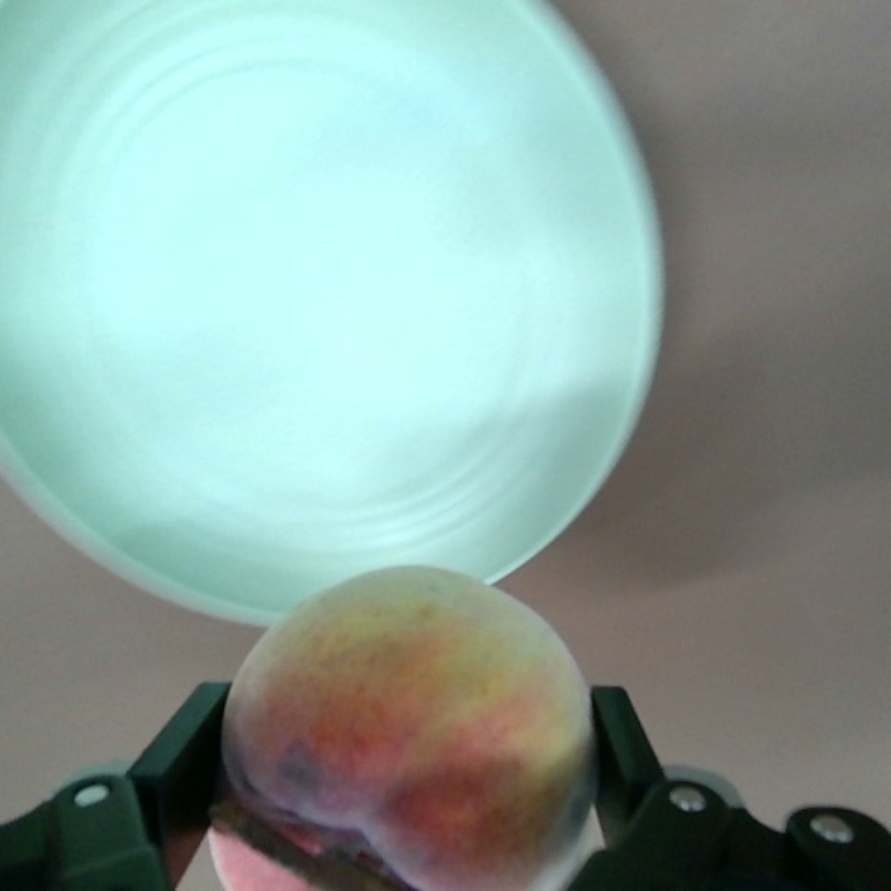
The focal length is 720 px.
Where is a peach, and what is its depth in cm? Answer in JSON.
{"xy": [403, 736], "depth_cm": 11.5}
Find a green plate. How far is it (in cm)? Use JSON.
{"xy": [292, 281], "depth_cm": 24.2}
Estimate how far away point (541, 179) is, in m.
0.224
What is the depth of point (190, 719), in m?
0.135
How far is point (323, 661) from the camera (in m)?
0.124
